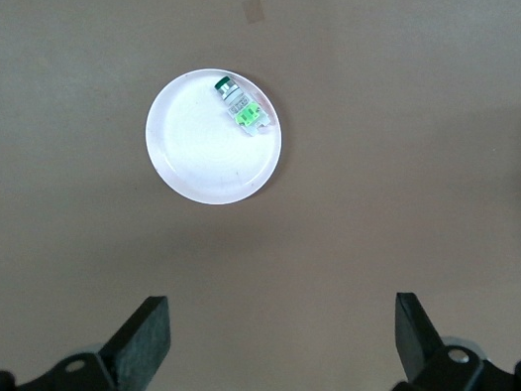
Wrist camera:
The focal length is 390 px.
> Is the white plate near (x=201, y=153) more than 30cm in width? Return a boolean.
false
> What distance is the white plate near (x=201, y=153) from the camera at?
approximately 542mm
